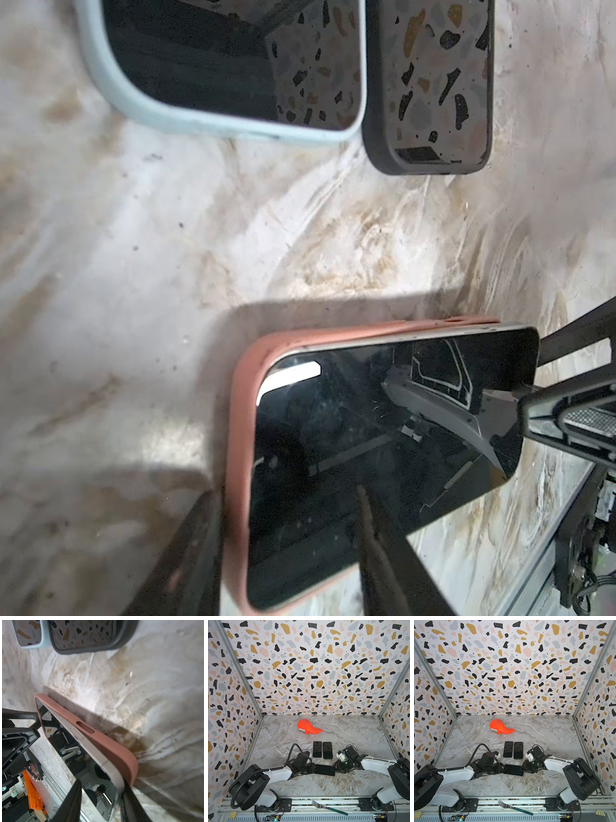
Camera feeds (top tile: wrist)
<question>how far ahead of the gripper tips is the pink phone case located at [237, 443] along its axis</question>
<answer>0.4 inches</answer>
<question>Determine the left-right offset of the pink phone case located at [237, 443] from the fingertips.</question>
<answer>left 0.5 inches</answer>
